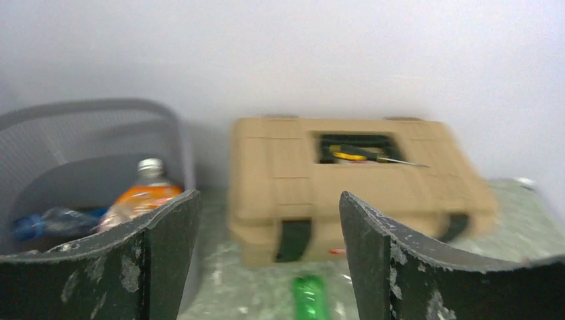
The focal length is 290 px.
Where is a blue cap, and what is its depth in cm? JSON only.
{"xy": [26, 226], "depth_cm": 37.6}
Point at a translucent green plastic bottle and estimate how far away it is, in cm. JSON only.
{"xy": [308, 287], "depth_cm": 49.0}
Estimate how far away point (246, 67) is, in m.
0.47
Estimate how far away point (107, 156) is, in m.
0.45
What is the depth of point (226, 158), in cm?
62.5
